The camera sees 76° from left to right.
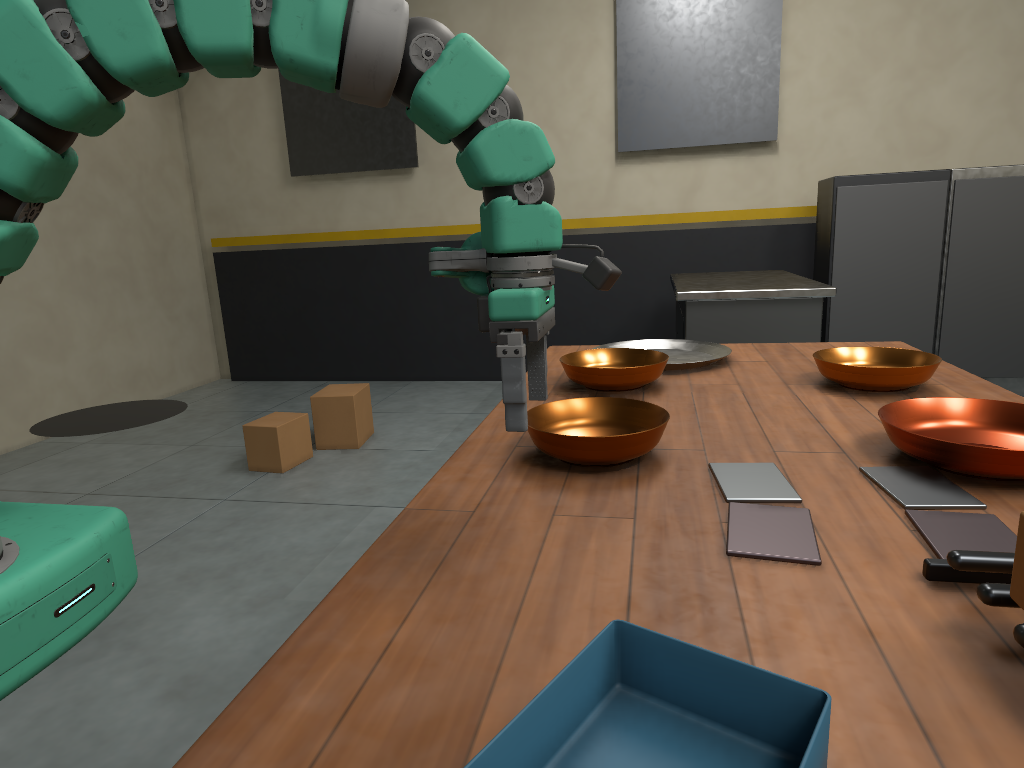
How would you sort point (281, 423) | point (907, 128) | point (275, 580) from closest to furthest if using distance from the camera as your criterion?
point (275, 580) → point (281, 423) → point (907, 128)

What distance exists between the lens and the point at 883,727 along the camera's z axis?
0.535m

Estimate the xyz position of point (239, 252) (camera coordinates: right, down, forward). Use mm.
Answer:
(-2554, -1232, 6133)

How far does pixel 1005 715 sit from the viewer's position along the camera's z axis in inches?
21.32

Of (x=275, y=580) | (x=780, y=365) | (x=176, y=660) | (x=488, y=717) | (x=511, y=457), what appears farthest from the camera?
(x=275, y=580)

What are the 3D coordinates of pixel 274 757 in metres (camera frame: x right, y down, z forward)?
(-0.194, 0.306, 0.536)

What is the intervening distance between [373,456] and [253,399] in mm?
2186

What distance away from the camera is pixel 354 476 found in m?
3.654

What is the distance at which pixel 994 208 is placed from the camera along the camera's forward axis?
4181 millimetres

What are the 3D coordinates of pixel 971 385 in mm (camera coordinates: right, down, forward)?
(1112, 4, 1583)

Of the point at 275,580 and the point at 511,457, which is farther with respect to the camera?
the point at 275,580

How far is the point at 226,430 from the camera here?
4715mm

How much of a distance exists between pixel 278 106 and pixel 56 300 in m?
2.483

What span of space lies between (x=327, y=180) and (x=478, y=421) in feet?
9.350

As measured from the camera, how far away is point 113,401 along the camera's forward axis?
5304mm

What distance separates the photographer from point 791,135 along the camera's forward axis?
505.5 cm

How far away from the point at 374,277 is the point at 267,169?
1.424m

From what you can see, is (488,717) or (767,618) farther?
(767,618)

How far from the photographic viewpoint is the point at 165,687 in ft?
6.425

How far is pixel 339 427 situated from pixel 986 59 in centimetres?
521.4

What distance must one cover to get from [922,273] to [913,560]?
4.311m

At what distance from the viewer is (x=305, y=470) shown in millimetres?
3792

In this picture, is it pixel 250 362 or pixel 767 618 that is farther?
pixel 250 362
